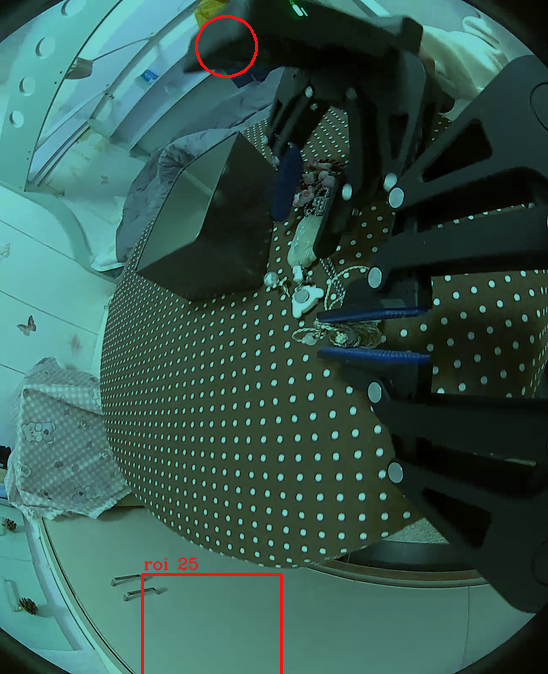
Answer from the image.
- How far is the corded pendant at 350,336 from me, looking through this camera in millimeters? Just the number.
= 121
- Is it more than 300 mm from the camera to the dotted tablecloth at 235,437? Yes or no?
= No
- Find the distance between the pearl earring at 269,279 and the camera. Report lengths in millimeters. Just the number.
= 183
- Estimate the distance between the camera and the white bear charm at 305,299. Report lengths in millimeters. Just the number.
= 160
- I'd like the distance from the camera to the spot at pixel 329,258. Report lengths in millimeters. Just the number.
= 166
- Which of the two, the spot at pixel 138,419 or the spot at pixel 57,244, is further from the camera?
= spot at pixel 57,244
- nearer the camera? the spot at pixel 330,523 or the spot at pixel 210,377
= spot at pixel 330,523
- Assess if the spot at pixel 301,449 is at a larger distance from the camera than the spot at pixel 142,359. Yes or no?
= No
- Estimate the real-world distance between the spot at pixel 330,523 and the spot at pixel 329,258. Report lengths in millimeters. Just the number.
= 163
